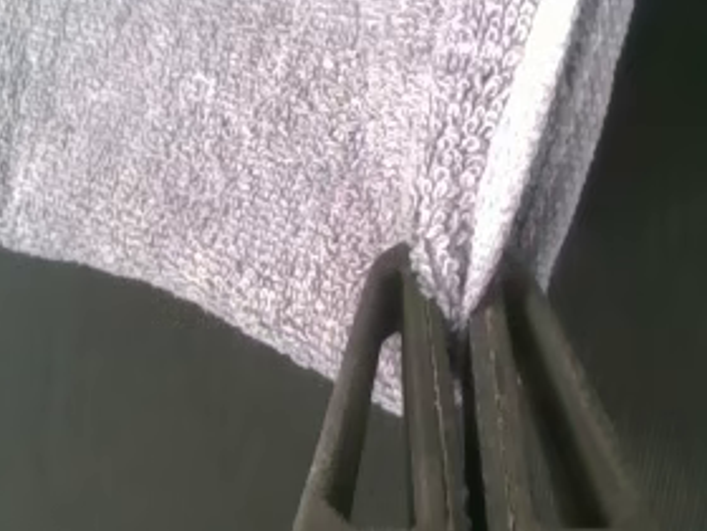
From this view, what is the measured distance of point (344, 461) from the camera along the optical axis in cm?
9.5

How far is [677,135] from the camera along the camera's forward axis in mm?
158

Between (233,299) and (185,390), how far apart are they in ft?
0.121

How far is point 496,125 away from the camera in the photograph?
12.4 centimetres

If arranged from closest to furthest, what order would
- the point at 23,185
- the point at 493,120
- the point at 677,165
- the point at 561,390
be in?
the point at 561,390 < the point at 493,120 < the point at 677,165 < the point at 23,185

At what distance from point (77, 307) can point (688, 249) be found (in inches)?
6.21

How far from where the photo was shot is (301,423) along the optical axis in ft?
0.658

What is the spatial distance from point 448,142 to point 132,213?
101mm

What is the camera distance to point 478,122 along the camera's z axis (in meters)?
0.126

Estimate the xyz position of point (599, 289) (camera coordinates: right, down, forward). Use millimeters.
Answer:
(51, 5, 167)

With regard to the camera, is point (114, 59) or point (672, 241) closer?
point (672, 241)

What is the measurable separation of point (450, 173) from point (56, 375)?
0.151m

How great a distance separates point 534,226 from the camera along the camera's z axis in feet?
0.407

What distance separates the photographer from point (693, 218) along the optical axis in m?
0.158

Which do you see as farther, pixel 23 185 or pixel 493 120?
pixel 23 185

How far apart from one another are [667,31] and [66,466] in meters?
0.192

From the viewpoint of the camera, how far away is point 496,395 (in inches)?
3.87

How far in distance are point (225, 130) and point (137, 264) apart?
0.143ft

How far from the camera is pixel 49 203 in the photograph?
21.2 centimetres

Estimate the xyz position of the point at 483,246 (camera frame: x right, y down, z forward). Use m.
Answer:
(0.019, -0.003, 0.118)

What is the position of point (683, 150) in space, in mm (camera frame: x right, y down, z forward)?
(64, -22, 158)

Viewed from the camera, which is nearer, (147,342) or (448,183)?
(448,183)

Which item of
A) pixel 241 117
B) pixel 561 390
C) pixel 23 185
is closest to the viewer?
pixel 561 390
